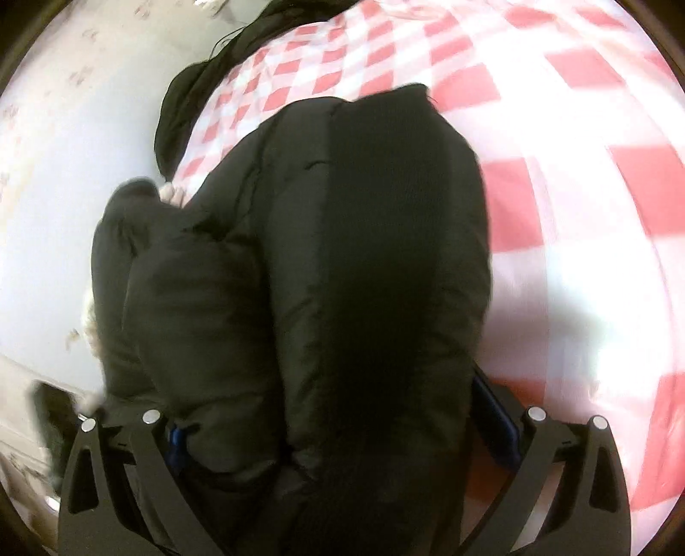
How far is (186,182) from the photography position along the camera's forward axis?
464mm

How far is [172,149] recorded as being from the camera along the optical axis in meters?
0.540

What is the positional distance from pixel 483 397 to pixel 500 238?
0.249ft

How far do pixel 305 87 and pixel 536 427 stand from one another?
0.541 meters

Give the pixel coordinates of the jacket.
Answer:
(343, 257)

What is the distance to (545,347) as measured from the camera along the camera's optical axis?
87mm

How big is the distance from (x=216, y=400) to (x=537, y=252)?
148mm

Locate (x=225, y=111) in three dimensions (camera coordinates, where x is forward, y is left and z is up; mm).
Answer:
(496, 291, 430)

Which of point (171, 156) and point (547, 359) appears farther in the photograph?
point (171, 156)

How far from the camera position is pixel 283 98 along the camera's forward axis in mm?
406

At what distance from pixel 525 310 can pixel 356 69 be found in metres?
0.406

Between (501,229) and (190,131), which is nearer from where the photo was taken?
(501,229)

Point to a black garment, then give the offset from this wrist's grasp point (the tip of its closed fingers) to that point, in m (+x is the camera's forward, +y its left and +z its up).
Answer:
(193, 99), offset (0.384, 0.427, 0.568)

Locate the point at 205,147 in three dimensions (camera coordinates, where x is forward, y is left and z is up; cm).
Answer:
(49.6, 32.4, 32.8)

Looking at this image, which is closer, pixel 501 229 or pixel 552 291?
pixel 552 291

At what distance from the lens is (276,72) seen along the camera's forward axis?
43.1 cm

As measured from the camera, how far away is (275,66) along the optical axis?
17.21 inches

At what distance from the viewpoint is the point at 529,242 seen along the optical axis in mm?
102

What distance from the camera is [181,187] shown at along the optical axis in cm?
45.0
